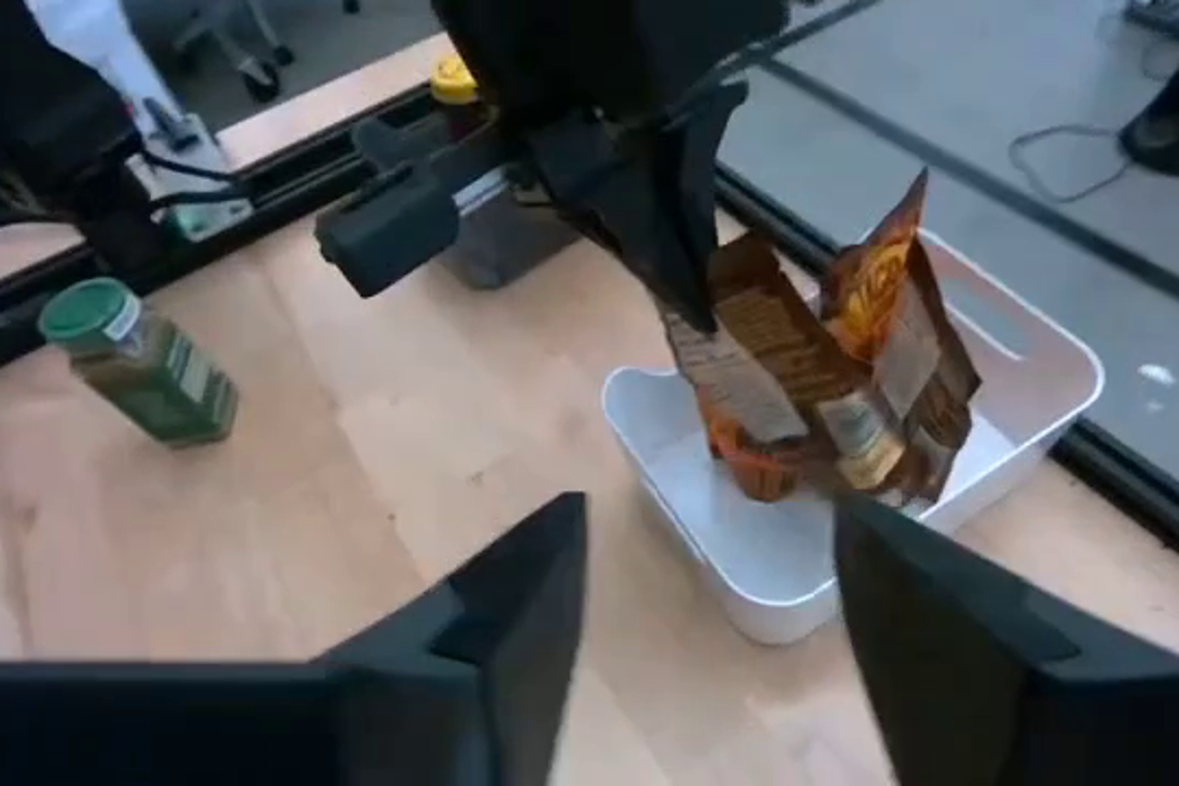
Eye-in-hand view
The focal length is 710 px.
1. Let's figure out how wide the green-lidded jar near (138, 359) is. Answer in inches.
2.1 in
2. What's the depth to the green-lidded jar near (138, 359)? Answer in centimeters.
38.3 cm
